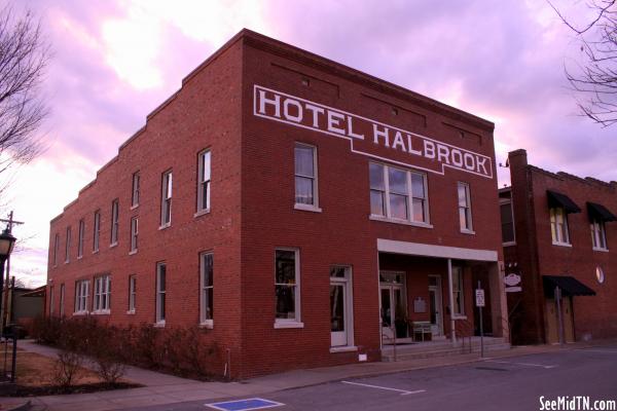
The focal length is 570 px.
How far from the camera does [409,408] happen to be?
34.0 ft

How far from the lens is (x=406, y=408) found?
408 inches

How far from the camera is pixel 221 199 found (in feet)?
56.7

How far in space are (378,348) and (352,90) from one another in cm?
893

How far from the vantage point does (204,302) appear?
17891 millimetres

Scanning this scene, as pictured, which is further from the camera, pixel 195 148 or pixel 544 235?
pixel 544 235

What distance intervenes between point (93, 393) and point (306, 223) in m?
7.62

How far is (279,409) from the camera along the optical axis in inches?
432

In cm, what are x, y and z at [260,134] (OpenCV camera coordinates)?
(-143, -214, 1698)

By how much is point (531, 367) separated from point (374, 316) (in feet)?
16.3

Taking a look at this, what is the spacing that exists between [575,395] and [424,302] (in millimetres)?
11592

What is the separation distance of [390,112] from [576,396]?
12635mm

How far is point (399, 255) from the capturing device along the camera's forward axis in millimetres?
22188

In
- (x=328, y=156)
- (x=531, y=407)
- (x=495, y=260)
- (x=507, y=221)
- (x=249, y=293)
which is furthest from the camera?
(x=507, y=221)

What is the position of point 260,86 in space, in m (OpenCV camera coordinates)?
(-1.46, -3.62, 17.27)

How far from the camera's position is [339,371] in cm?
1606

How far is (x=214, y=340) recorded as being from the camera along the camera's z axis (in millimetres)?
16609

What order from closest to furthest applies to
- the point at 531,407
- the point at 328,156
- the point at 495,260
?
the point at 531,407, the point at 328,156, the point at 495,260

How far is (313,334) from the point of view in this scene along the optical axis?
1695 centimetres

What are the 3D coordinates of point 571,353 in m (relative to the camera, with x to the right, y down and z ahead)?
(9.90, 5.60, 21.33)

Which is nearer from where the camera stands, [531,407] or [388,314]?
[531,407]

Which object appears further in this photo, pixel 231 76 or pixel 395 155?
pixel 395 155

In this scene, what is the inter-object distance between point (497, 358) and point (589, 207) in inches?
638
